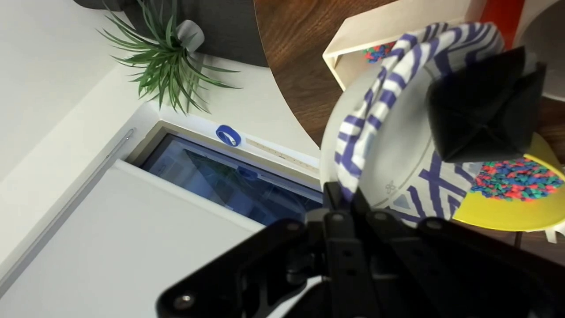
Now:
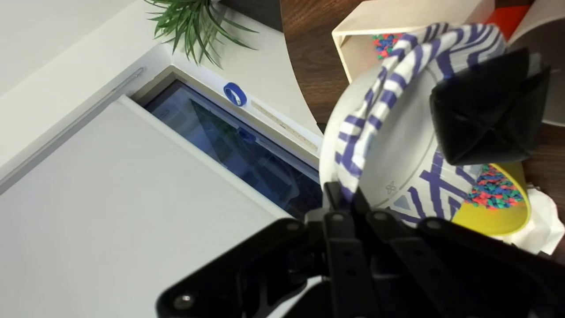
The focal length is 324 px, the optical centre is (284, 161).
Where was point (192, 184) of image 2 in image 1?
[202, 235]
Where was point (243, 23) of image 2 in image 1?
[223, 65]
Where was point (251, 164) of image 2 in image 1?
[256, 200]
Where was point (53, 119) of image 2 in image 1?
[51, 199]
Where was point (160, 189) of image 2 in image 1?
[171, 247]
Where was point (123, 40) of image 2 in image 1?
[109, 106]
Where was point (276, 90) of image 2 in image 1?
[269, 123]
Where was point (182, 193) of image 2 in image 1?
[195, 246]
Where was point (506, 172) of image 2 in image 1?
[539, 159]
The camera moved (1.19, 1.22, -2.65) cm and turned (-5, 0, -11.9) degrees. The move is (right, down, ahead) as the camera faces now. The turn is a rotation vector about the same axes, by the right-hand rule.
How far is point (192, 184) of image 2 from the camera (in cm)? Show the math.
Same point in image 1: (202, 235)
Lens distortion: small
Corrected for the turn = (202, 235) rotated by (5, 0, 11.9) degrees = (193, 188)
Shift in y = 188 - 184 = 4 px, too small to triangulate
Depth by eye ~ 117.1 cm
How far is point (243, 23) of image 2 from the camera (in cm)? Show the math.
Same point in image 1: (223, 65)
Lens distortion: small
Corrected for the turn = (223, 65) rotated by (5, 0, 11.9) degrees = (246, 23)
Shift in x = 246 - 243 = 3 px, too small to triangulate
Depth by eye ~ 121.4 cm
